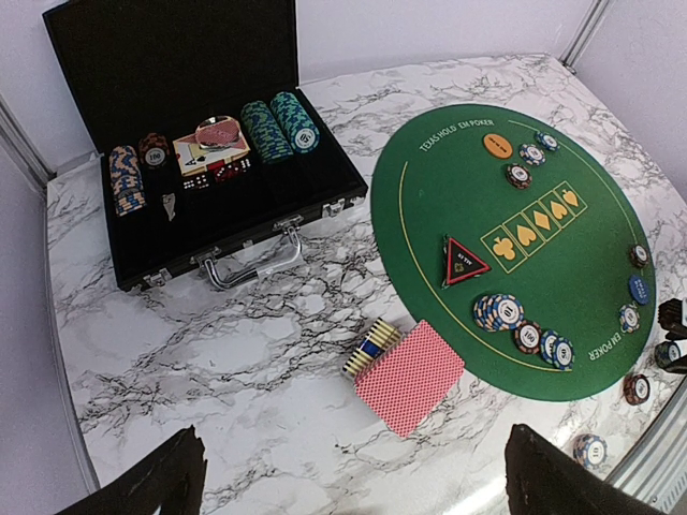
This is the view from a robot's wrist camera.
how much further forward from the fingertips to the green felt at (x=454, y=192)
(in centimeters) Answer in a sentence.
The green felt at (x=454, y=192) lies ahead of the gripper tips, along the gripper axis, by 39 cm.
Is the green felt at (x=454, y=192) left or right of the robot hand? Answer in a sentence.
Relative to my fingers, the green felt at (x=454, y=192) is on my right.
